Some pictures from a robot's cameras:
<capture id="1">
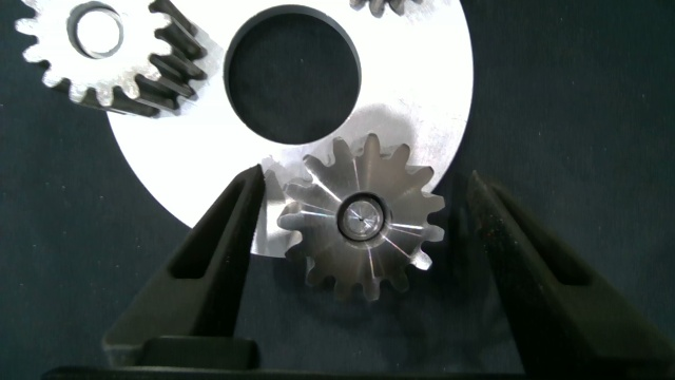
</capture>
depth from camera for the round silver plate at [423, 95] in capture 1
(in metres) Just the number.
0.129

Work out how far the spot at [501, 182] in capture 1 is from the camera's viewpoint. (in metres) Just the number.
0.142

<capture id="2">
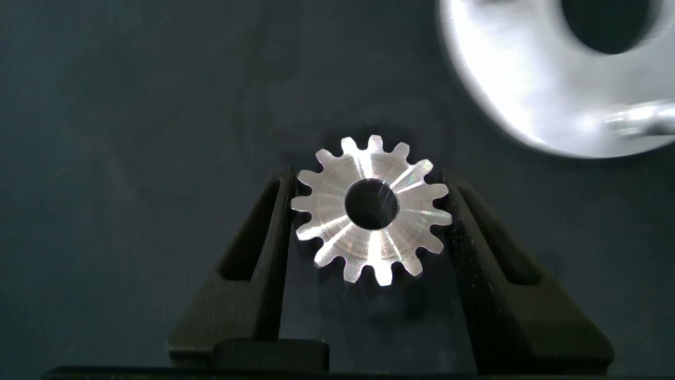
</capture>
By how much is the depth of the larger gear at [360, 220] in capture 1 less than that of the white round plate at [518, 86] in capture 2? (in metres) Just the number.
0.043

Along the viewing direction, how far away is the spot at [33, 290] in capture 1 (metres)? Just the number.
0.130

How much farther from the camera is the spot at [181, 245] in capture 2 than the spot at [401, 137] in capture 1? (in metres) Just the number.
0.028

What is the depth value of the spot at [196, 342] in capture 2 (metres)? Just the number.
0.064

